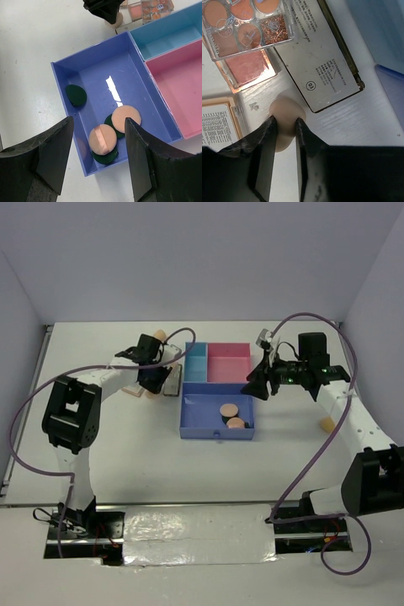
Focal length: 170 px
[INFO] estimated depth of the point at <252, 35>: 125 millimeters
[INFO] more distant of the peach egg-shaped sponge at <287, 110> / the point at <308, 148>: the peach egg-shaped sponge at <287, 110>
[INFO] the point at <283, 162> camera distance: 189 millimeters
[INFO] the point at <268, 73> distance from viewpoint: 145 millimeters
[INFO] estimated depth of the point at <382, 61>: 126 millimeters
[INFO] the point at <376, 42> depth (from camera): 116 millimeters
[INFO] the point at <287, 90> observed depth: 158 millimeters
